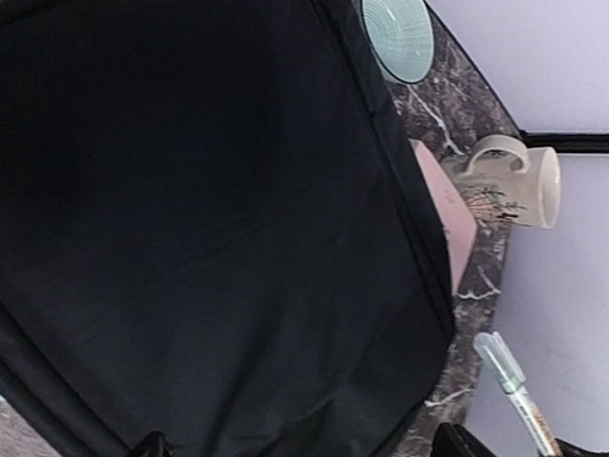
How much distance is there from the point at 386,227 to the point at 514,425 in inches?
22.70

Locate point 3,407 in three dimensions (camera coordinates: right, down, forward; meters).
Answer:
(-0.186, 0.111, 0.197)

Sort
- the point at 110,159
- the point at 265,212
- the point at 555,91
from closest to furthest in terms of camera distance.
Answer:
1. the point at 110,159
2. the point at 265,212
3. the point at 555,91

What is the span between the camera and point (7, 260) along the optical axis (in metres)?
0.146

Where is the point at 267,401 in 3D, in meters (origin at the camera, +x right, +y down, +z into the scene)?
(-0.023, 0.107, 0.246)

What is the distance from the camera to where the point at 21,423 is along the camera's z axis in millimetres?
205

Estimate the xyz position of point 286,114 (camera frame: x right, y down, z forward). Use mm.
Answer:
(-10, -65, 233)

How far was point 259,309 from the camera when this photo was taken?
0.233 meters

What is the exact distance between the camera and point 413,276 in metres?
0.336

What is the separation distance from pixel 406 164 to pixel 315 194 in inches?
4.23

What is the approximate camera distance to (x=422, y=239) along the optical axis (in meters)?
0.342

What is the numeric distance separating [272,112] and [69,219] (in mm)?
121

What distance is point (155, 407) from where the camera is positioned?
0.202 m

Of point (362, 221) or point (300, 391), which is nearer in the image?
point (300, 391)

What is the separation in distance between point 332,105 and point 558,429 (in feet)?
2.262

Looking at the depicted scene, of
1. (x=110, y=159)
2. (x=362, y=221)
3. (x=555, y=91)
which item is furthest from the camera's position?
(x=555, y=91)

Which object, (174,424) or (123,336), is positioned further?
(174,424)

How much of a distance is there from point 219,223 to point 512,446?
70.4 centimetres

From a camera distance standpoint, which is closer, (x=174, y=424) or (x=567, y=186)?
(x=174, y=424)

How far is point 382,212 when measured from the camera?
0.998ft

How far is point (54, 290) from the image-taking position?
0.162 metres

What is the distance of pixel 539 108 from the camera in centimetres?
65.6

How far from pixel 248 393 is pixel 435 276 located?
7.86 inches
